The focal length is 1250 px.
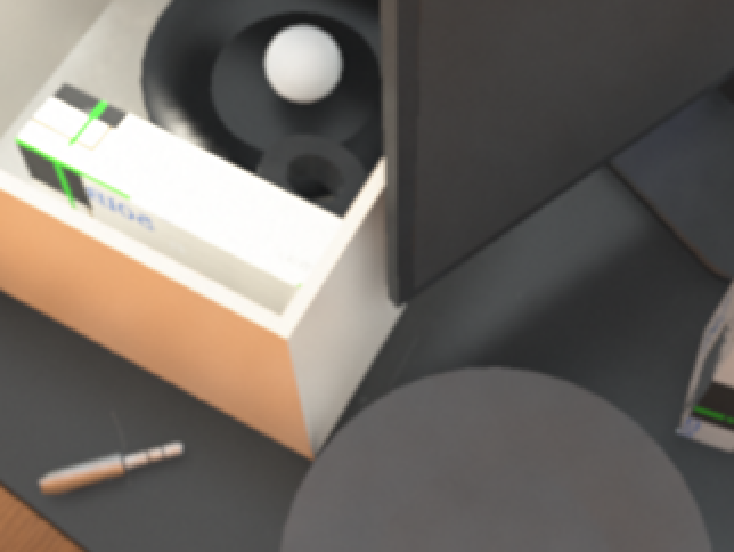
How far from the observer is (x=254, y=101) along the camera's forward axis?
73.0cm

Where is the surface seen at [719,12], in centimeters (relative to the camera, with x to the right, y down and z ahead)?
(15.9, -11.9, 55.5)

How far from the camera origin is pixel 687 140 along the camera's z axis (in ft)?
2.329

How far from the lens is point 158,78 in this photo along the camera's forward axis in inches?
28.46

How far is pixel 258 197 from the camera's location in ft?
1.995

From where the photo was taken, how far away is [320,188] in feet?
2.264

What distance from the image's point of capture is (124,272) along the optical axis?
0.536 metres

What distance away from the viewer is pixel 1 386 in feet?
2.197

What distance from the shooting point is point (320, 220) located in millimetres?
602

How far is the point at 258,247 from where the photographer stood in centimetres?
59.6
